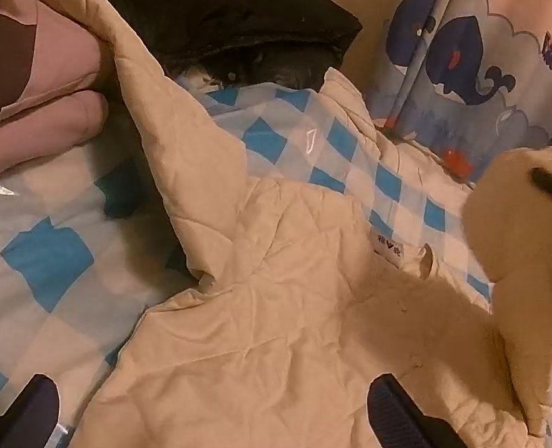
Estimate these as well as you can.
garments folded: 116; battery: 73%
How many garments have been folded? 116 garments have been folded.
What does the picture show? It shows a cream-coloured garment laid out on a patterned sheet, seen from just above a dark gripper.
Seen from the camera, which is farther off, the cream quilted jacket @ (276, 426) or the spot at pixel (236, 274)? spot at pixel (236, 274)
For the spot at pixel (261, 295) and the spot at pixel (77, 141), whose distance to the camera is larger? spot at pixel (261, 295)
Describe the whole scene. A cream or beige garment is spread out over a blue-and-white patterned sheet, with parts of it raised at the left and right. Behind it hangs a pale fabric with dark blue and red designs, and there is something dark at the top. Two dark, rounded gripper tips show at the bottom edge.
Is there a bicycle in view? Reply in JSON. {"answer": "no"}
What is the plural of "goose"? Geese
